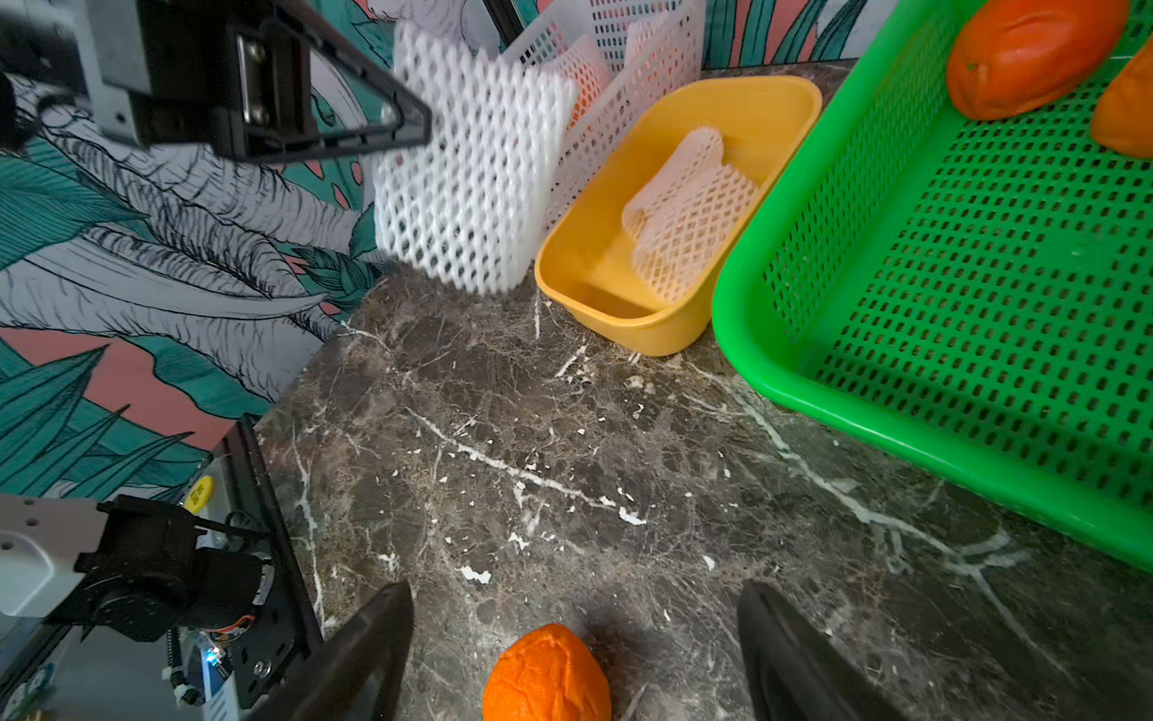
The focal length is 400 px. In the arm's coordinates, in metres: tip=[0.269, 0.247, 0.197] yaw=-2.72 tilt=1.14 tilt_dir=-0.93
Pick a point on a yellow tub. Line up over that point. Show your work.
Yellow tub: at (762, 111)
Where the gripper would land: (711, 650)
Error right in the image ≈ 0.124 m
Error up in the image ≈ 0.369 m
Image right, in the arm's axes = (cos(yaw), sin(yaw)) = (cos(-2.72), sin(-2.72)) = (-0.912, -0.409)
Image up, in the arm's axes = (-sin(yaw), cos(yaw)) = (0.409, -0.912)
Move = error right * image right + error up * image up = 0.124 * (-0.912, -0.409) + 0.369 * (0.409, -0.912) = (0.038, -0.387) m
Target = tip + move = (0.269, 0.247) + (0.038, -0.387) = (0.307, -0.140) m
Distance to move = sqrt(0.038^2 + (-0.387)^2) = 0.389 m
Lined up already (within 0.02 m)? 0.389 >= 0.02, so no
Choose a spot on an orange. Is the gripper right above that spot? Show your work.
Orange: at (546, 682)
Where the gripper would land: (711, 650)
Error right in the image ≈ -0.075 m
Error up in the image ≈ -0.015 m
Image right, in the arm's axes = (cos(yaw), sin(yaw)) = (cos(-2.72), sin(-2.72)) = (-0.912, -0.409)
Image up, in the arm's axes = (-sin(yaw), cos(yaw)) = (0.409, -0.912)
Move = error right * image right + error up * image up = -0.075 * (-0.912, -0.409) + (-0.015) * (0.409, -0.912) = (0.062, 0.044) m
Target = tip + move = (0.269, 0.247) + (0.062, 0.044) = (0.331, 0.291) m
Distance to move = sqrt(0.062^2 + 0.044^2) = 0.076 m
Lined up (within 0.02 m)? 0.076 >= 0.02, so no
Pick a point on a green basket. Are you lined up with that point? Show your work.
Green basket: at (934, 298)
Where the gripper would land: (711, 650)
Error right in the image ≈ 0.174 m
Error up in the image ≈ 0.174 m
Image right, in the arm's axes = (cos(yaw), sin(yaw)) = (cos(-2.72), sin(-2.72)) = (-0.912, -0.409)
Image up, in the arm's axes = (-sin(yaw), cos(yaw)) = (0.409, -0.912)
Move = error right * image right + error up * image up = 0.174 * (-0.912, -0.409) + 0.174 * (0.409, -0.912) = (-0.088, -0.230) m
Target = tip + move = (0.269, 0.247) + (-0.088, -0.230) = (0.181, 0.017) m
Distance to move = sqrt((-0.088)^2 + (-0.230)^2) = 0.246 m
Lined up (within 0.02 m)? 0.246 >= 0.02, so no
